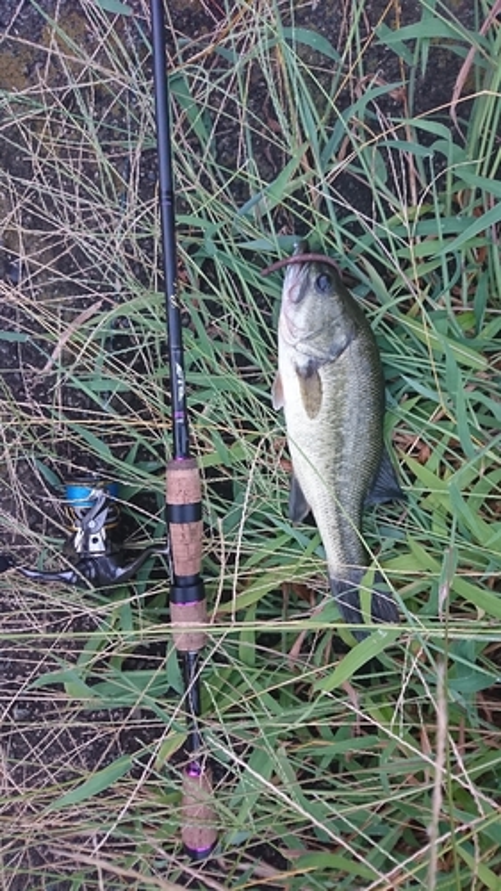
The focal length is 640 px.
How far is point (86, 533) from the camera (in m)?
0.58
